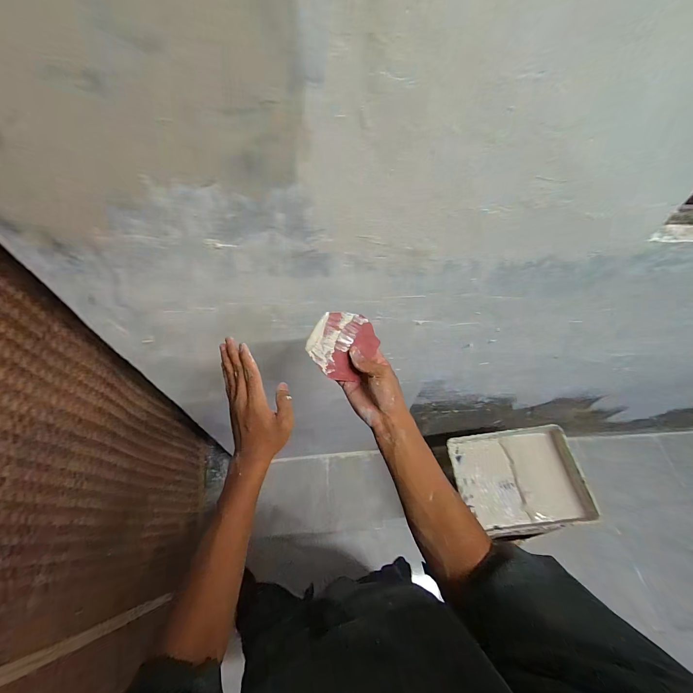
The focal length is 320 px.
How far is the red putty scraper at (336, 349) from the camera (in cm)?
45.5
